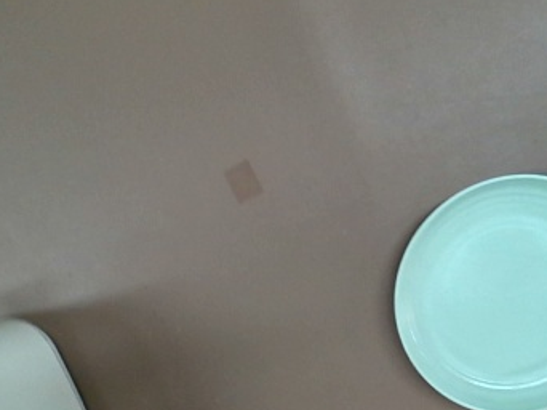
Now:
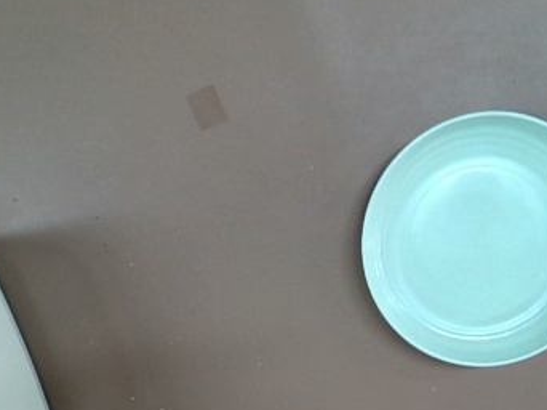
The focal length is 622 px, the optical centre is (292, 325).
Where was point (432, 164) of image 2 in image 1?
[459, 225]
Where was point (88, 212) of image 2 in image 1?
[138, 283]
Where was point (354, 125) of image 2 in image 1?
[383, 191]
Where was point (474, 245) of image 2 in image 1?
[503, 300]
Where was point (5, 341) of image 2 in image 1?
[68, 408]
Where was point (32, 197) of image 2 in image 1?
[86, 272]
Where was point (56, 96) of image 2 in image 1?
[105, 179]
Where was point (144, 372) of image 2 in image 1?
out of view
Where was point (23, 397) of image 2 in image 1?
out of view
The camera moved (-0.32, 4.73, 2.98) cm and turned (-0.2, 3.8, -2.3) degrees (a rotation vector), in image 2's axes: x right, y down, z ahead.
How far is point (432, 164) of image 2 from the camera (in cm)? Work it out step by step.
Same point in image 1: (459, 225)
Lens distortion: small
With the camera's turn undone = (459, 225) rotated by (0.2, -3.8, 2.3) degrees = (419, 230)
Disparity in y = 230 - 164 = 66 px
Pixels from centre = 230 - 325 = -95 px
Depth = (focal length * move down - pixels from centre * move ahead) / disparity = (622 * 4.73 - (-95) * 2.98) / 66 = (2942.06 - (-283.1)) / 66 = 3225.16 / 66 = 48.9 cm
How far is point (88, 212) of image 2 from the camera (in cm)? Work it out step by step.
Same point in image 1: (138, 283)
Lens distortion: small
With the camera's turn undone = (138, 283) rotated by (0.2, -3.8, 2.3) degrees = (95, 273)
Disparity in y = 273 - 212 = 61 px
Pixels from centre = 273 - 325 = -52 px
Depth = (focal length * move down - pixels from centre * move ahead) / disparity = (622 * 4.73 - (-52) * 2.98) / 61 = (2942.06 - (-154.96)) / 61 = 3097.02 / 61 = 50.8 cm
